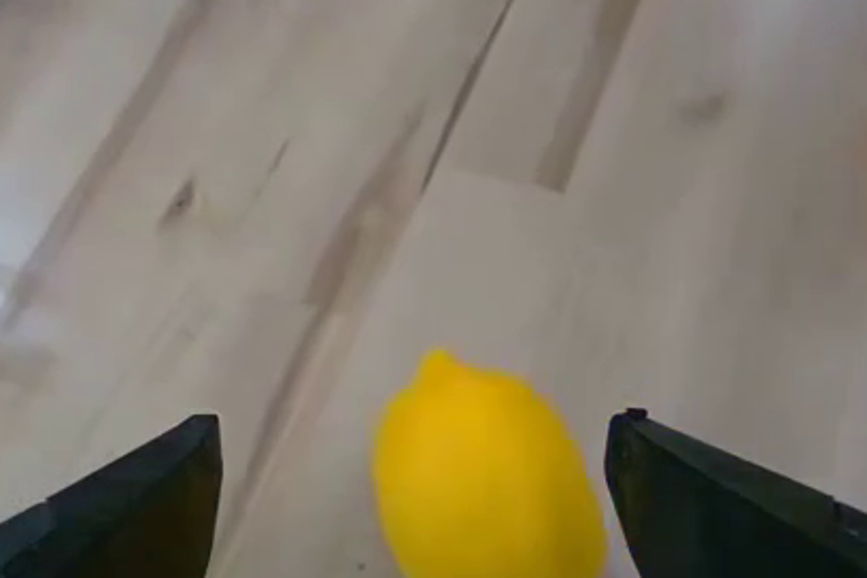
Looking at the wrist camera feed, what's the up/down separation between the yellow lemon and the gripper's pointing line? No need to be exact.

3 centimeters down

How far should I advance the hand so its fingertips are level with the yellow lemon? No need to be exact.

3 centimeters

With respect to the gripper, is the yellow lemon located on the left or on the right?

right

